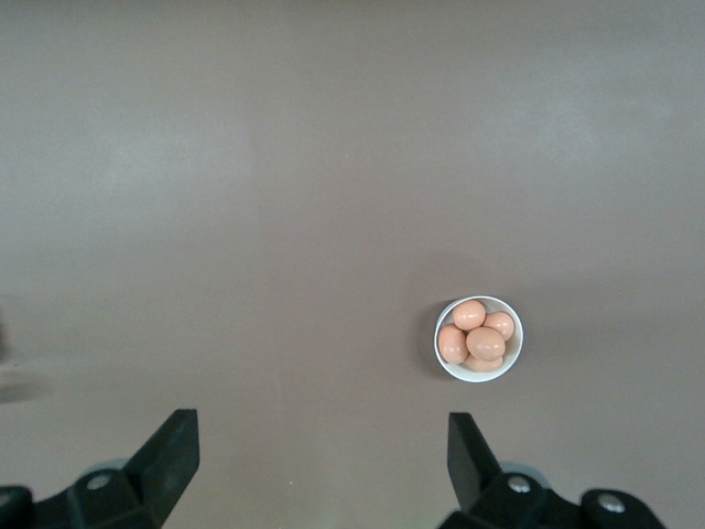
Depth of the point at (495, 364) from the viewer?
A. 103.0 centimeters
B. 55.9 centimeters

B

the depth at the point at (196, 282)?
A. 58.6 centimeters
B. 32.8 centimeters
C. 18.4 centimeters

A

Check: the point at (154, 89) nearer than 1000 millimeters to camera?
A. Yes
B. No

A

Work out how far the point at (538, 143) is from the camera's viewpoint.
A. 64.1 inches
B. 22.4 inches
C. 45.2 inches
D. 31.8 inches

B

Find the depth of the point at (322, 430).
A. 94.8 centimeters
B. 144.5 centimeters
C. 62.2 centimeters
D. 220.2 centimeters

C

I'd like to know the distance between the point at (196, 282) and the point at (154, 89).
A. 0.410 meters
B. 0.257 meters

B

